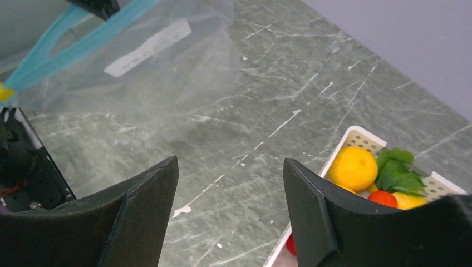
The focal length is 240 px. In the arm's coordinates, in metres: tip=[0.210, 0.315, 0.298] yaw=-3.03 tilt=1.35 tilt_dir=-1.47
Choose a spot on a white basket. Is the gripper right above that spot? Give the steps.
White basket: pixel (358, 137)
Spot straight below the gripper: (230, 222)
Error right in the picture ≈ 0.216 m
Error up in the picture ≈ 0.131 m
Picture right, in the arm's axes = (cos(yaw), sin(yaw)) = (cos(-3.03), sin(-3.03)) = (-0.994, -0.111)
Picture up, in the arm's axes = (-sin(yaw), cos(yaw)) = (0.111, -0.994)
Move = error right × picture right + error up × picture up = 0.216 × (-0.994, -0.111) + 0.131 × (0.111, -0.994) = (-0.200, -0.154) m
Target = tip + move = (0.210, 0.315) + (-0.200, -0.154) = (0.010, 0.161) m
Length of the move = √((-0.200)² + (-0.154)²) = 0.252 m
Lined up (within 0.02 m)? 0.252 ≥ 0.02, so no
